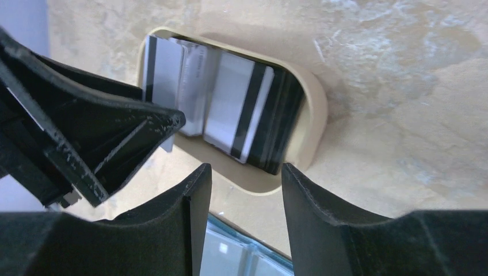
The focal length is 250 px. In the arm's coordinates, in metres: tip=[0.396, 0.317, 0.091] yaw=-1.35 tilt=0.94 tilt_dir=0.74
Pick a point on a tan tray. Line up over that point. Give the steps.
Tan tray: pixel (255, 181)
Going straight down, the gripper lands at: (295, 151)
Offset right in the picture: about -0.026 m
Offset up in the picture: about -0.024 m
Picture right, in the arm's axes = (cos(yaw), sin(yaw)) = (cos(-1.35), sin(-1.35)) = (0.219, -0.976)
Picture up, in the arm's axes = (-sin(yaw), cos(yaw)) = (0.976, 0.219)
Move = offset right * picture right + offset up * picture up = -0.026 * (0.219, -0.976) + (-0.024) * (0.976, 0.219) = (-0.029, 0.020) m
Goal = tip + move = (0.396, 0.317) + (-0.029, 0.020) = (0.367, 0.337) m
Length of the move = sqrt((-0.029)^2 + 0.020^2) = 0.035 m
Lined up before the move (within 0.02 m)? 0.035 >= 0.02, so no
